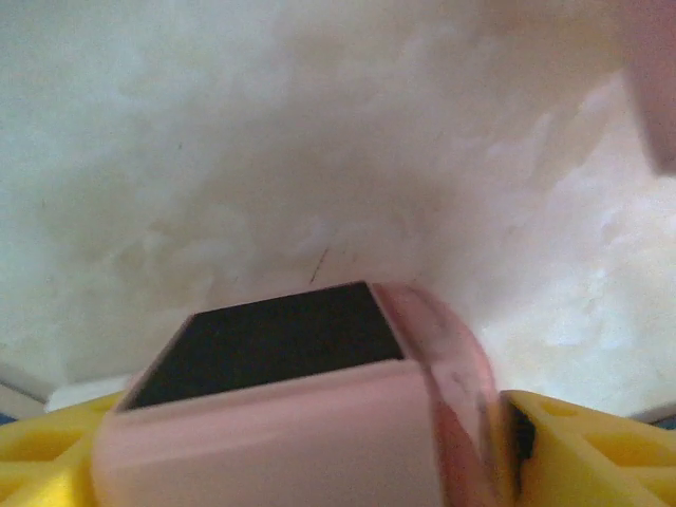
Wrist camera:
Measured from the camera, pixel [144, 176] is 102 mm away.
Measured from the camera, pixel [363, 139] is 108 mm away.
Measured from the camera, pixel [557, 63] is 111 mm away.
